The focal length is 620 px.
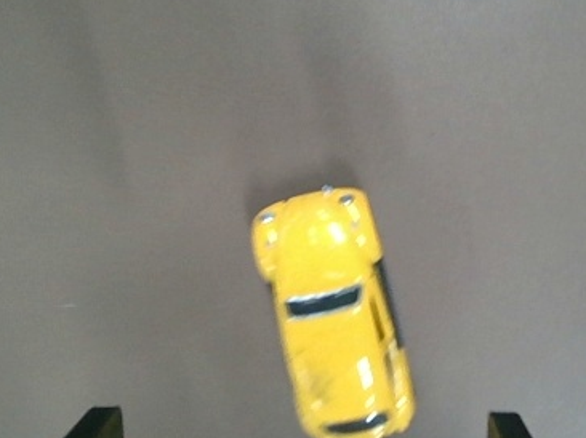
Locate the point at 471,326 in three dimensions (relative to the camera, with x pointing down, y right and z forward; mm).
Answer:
(45, 75, 254)

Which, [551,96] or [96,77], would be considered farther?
[96,77]

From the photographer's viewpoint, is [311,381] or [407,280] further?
[407,280]

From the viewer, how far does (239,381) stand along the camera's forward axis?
27.0 cm

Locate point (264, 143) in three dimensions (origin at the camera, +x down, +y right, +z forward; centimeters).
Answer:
(-3.1, -1.1, 25.2)

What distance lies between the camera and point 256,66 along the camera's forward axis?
247 mm

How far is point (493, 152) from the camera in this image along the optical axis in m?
0.241

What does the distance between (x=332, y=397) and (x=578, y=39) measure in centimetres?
16.7

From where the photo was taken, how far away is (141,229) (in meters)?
0.264

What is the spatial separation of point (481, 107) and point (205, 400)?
6.64 inches

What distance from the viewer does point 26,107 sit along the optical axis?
10.27 inches

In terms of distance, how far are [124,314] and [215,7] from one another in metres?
0.133

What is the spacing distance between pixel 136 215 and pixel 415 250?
0.116 meters

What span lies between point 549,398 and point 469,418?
0.114 ft

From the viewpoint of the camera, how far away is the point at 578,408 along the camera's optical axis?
0.831 feet

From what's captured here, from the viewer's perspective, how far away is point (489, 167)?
0.243 meters

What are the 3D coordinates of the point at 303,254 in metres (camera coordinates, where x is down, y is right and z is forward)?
(0.013, 0.004, 0.226)

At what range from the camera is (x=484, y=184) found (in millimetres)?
244

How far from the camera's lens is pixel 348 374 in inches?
8.94

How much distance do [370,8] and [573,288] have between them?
140 mm

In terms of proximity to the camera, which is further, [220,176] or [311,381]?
[220,176]
